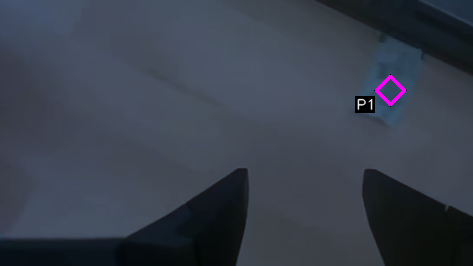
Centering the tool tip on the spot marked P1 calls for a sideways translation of 0.068 metres right.
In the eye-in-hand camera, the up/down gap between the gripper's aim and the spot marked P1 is 0.016 metres up.
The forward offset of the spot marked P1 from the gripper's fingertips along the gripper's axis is 0.103 metres.
